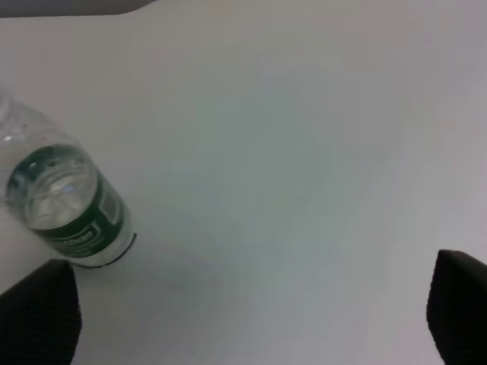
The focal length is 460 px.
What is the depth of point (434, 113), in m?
0.393
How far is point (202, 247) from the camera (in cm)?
34.2
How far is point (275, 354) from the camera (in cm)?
30.1
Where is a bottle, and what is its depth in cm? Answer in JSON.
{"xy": [65, 198], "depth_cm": 26.3}
